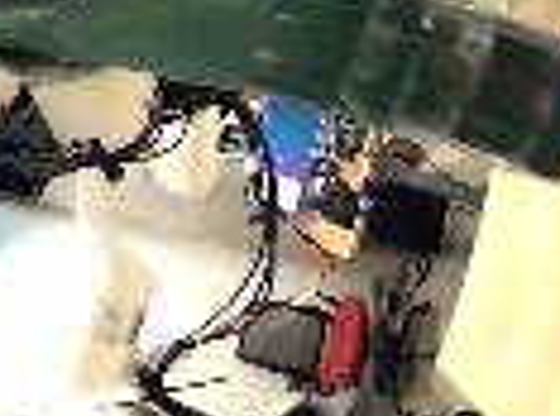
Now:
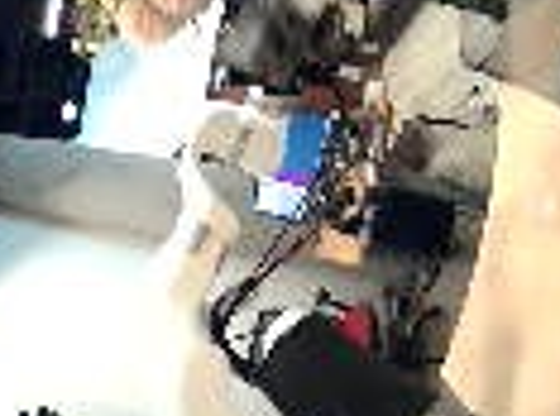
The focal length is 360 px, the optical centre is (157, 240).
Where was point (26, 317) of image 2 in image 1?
[15, 307]
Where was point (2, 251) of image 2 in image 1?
out of view
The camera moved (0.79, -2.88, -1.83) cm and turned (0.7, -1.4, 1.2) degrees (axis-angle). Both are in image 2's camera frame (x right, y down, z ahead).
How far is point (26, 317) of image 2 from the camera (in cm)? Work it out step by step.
Same point in image 1: (15, 307)
Lens distortion: too large to triangulate
Estimated depth ~ 243.2 cm
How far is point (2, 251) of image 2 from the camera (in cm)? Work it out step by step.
Same point in image 1: out of view, so can't triangulate
Estimated depth ~ 296.0 cm
